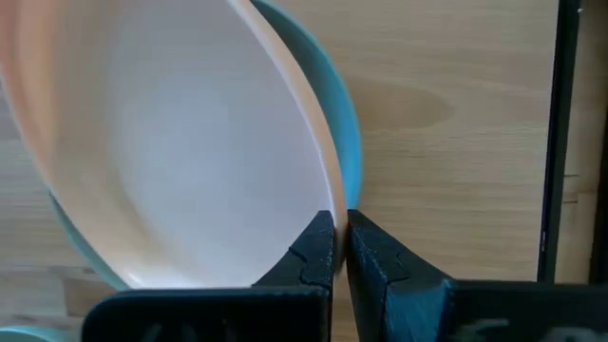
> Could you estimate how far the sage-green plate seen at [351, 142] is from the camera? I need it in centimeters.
Somewhere near 18.0 centimeters.
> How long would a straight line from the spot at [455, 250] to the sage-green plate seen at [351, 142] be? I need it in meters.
About 0.091 meters.
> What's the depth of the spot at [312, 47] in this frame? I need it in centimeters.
I'd say 17.2 centimeters.
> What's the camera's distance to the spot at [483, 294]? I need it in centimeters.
The depth is 3.5 centimeters.
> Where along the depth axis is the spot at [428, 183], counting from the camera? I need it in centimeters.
It's about 18.2 centimeters away.
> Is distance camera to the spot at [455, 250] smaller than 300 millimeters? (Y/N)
Y
